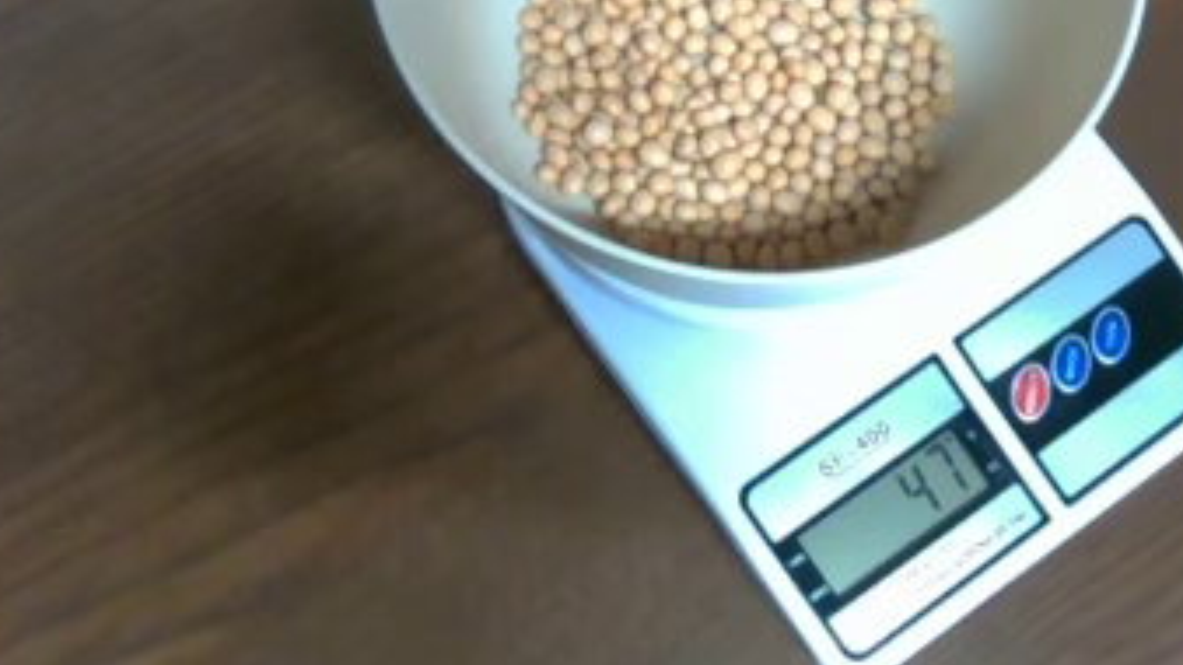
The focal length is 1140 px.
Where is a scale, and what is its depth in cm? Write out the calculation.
Pixel: (908, 428)
Edge pixels: (676, 458), (1108, 147)
Span in the image = sqrt((1108 - 676)^2 + (458 - 147)^2) = 532 px
Actual span ≈ 15.1 cm
Distance from the camera = focal length * actual span / span in the image = 1140 * 15.1 / 532 = 32.4 cm
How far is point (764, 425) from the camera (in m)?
0.30
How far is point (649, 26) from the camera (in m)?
0.29
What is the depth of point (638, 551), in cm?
31.4
